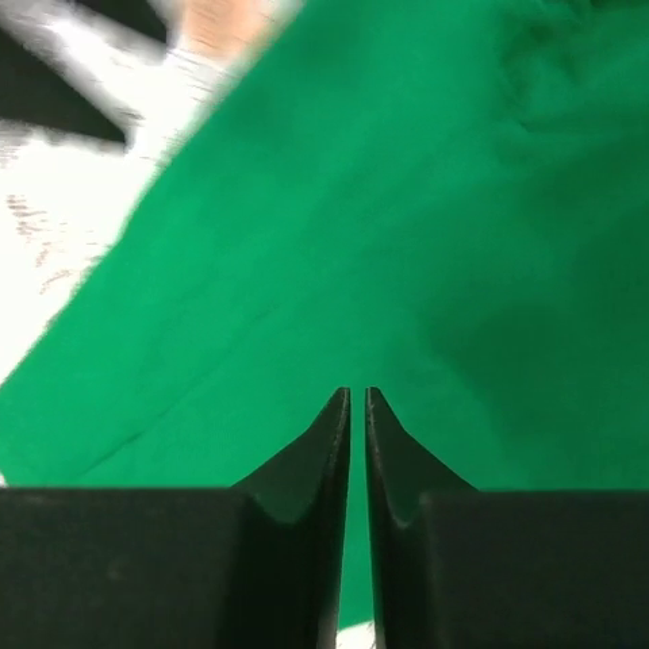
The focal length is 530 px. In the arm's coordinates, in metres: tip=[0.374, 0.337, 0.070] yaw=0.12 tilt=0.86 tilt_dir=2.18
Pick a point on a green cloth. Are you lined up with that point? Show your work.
Green cloth: at (503, 212)
Spot straight below the gripper: (423, 367)
Gap right in the image: about 0.028 m
Gap up in the image: about 0.054 m
Image right, in the arm's axes = (cos(yaw), sin(yaw)) = (cos(0.12), sin(0.12)) = (0.993, 0.120)
Image up, in the arm's axes = (-sin(yaw), cos(yaw)) = (-0.120, 0.993)
Move = gap right * image right + gap up * image up = 0.028 * (0.993, 0.120) + 0.054 * (-0.120, 0.993) = (0.021, 0.057) m
Goal = tip + move = (0.374, 0.337) + (0.021, 0.057) = (0.395, 0.394) m
Distance to move = sqrt(0.021^2 + 0.057^2) = 0.061 m
Lined up (within 0.02 m)? 0.061 >= 0.02, so no
